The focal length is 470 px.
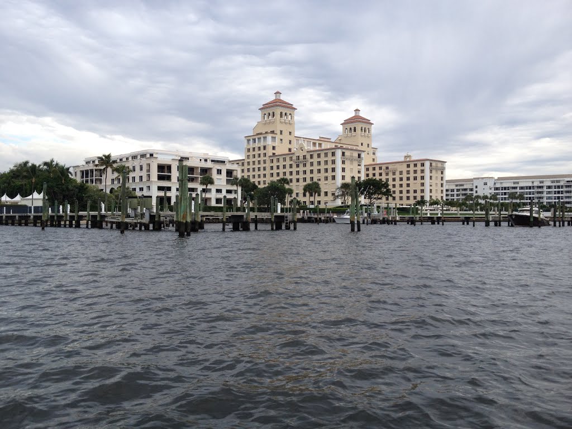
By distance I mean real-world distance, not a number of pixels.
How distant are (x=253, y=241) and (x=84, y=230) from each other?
111 feet

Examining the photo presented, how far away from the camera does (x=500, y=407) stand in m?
6.92

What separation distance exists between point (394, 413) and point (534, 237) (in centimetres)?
5571

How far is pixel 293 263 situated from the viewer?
25.1 metres

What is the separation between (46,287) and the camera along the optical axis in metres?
16.9

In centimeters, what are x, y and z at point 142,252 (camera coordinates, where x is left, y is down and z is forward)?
(963, 253, 3164)

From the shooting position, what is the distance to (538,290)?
17.1 metres

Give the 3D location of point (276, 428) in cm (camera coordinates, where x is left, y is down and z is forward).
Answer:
(13, 285, 626)

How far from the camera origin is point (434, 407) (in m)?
6.92

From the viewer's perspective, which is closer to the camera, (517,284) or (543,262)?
(517,284)

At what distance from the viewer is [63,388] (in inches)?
295

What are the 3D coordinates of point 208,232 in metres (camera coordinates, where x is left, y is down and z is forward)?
(10.50, 2.39, 63.94)

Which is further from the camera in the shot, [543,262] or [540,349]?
[543,262]

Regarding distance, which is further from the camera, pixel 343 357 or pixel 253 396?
pixel 343 357

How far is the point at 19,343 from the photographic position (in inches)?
387

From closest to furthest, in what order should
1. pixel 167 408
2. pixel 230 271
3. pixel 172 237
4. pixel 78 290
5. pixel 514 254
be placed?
pixel 167 408 < pixel 78 290 < pixel 230 271 < pixel 514 254 < pixel 172 237

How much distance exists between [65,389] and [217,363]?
254 centimetres

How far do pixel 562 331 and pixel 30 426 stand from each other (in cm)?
1114

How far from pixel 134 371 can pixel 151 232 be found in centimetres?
5481

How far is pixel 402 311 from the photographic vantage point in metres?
13.2

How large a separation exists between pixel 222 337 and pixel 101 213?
71113 millimetres

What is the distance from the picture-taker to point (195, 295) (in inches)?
608

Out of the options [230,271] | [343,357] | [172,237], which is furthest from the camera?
[172,237]
